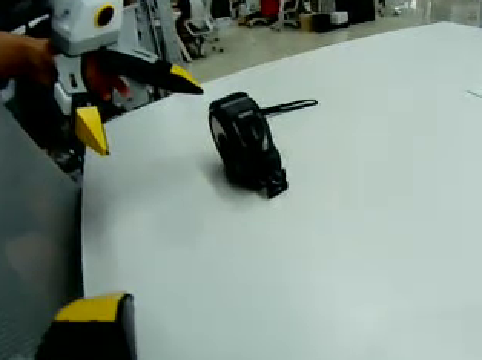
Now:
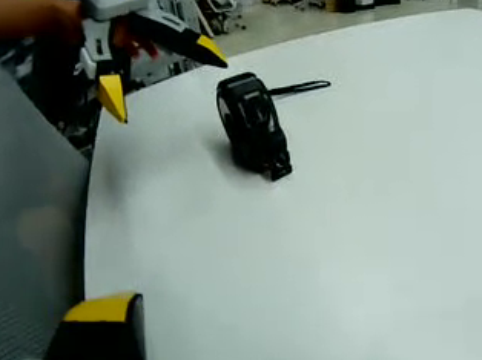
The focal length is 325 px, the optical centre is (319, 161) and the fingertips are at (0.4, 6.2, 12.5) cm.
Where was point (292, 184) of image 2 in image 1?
[287, 200]
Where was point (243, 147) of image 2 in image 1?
[237, 166]
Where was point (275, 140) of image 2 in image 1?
[269, 158]
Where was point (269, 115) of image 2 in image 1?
[263, 133]
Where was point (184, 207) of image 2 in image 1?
[181, 228]
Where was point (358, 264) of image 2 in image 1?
[359, 273]
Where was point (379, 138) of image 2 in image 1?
[370, 152]
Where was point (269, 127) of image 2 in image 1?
[263, 146]
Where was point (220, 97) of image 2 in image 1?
[213, 117]
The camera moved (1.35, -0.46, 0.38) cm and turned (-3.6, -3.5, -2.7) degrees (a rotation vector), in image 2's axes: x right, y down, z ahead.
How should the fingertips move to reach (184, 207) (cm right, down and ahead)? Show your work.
In image 1: (181, 228)
Lens distortion: too large to triangulate
Depth by eye ≈ 28.7 cm
Right of the camera ≈ -12.8 cm
Down from the camera ≈ 4.4 cm
From the fingertips = (right, down, depth) - fingertips = (-12.8, 4.4, 28.7) - (0.4, 6.2, 12.5) = (-13.2, -1.8, 16.2) cm
Between the fingers? no
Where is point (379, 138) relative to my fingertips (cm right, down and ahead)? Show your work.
In image 1: (370, 152)
Lens distortion: too large to triangulate
Depth by eye ≈ 35.2 cm
Right of the camera = (x - centre x) × depth / focal length = (379 - 319) × 35.2 / 325 = 6.5 cm
Down from the camera = (y - centre y) × depth / focal length = (138 - 161) × 35.2 / 325 = -2.5 cm
From the fingertips = (right, down, depth) - fingertips = (6.5, -2.5, 35.2) - (0.4, 6.2, 12.5) = (6.1, -8.7, 22.7) cm
Between the fingers? no
